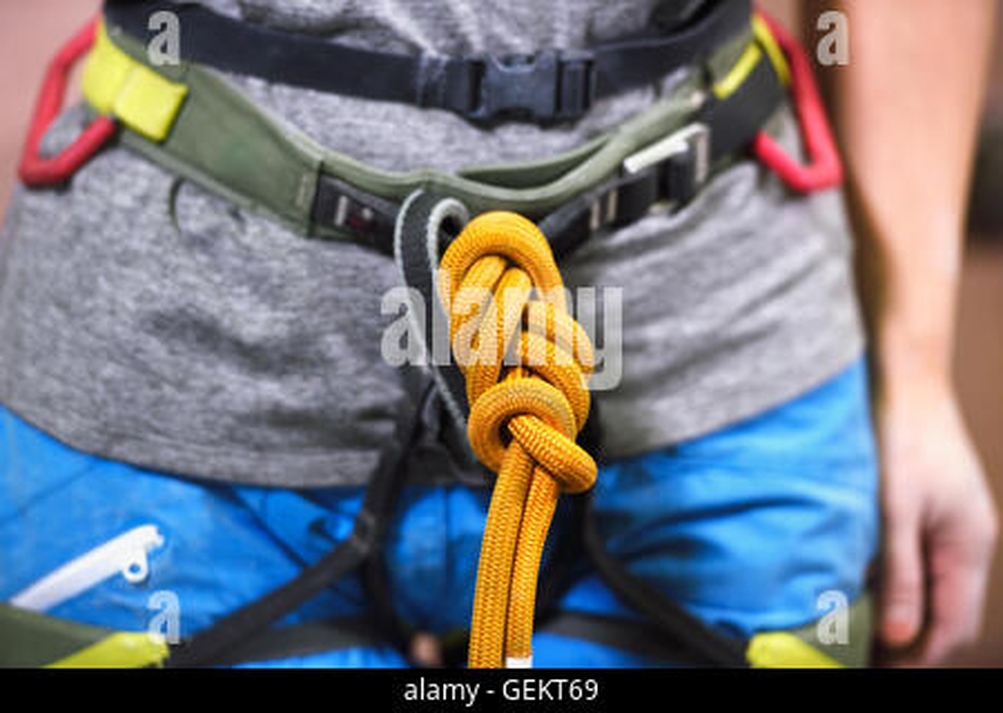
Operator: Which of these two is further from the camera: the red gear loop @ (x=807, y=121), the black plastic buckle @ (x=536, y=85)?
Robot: The red gear loop
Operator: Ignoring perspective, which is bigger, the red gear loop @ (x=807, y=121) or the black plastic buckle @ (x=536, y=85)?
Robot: The red gear loop
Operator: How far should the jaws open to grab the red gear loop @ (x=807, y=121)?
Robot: About 1.6 in
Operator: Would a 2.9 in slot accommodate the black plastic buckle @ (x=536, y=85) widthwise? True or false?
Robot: True
